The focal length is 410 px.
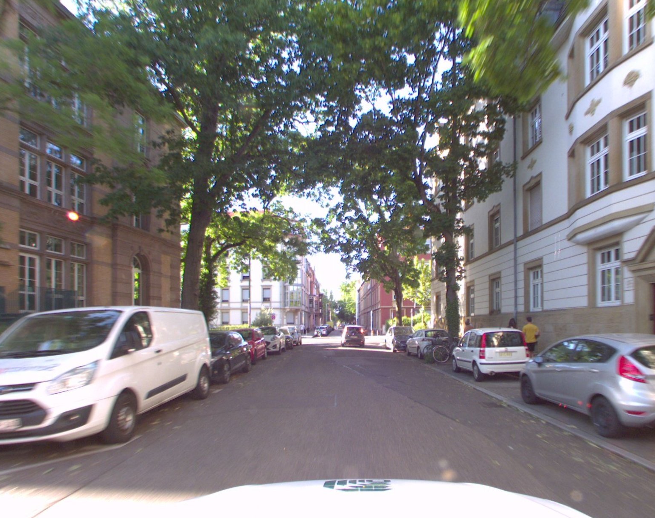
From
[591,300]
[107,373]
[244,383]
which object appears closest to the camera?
[107,373]

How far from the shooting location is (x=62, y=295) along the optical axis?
17.5 m

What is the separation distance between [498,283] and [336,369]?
10472 millimetres

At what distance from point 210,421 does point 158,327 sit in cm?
185

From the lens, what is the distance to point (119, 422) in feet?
17.8

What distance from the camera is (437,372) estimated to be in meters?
13.4

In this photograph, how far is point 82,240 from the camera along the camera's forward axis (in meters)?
21.0

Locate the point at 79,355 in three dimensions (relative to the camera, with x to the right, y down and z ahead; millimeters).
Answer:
(-3227, 1254, 5434)

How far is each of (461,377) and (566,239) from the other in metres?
5.94

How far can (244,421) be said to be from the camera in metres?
6.43

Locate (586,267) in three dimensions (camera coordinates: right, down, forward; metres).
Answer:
(7.90, 0.28, 12.19)

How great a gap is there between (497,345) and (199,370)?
7.90m

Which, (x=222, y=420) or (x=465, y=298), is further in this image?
(x=465, y=298)

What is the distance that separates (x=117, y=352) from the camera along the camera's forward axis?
5.77 meters

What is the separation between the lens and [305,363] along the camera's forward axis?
15.5 m

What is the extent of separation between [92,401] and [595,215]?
1263 cm

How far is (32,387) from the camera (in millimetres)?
5023

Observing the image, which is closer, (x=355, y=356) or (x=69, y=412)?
(x=69, y=412)

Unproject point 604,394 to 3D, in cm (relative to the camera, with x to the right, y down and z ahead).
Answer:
(399, 192, 549)

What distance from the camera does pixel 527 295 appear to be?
16.1 metres

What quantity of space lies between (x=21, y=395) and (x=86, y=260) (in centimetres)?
1840

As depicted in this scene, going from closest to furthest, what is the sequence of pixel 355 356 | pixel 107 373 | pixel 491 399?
pixel 107 373
pixel 491 399
pixel 355 356

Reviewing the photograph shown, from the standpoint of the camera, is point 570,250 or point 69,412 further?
point 570,250
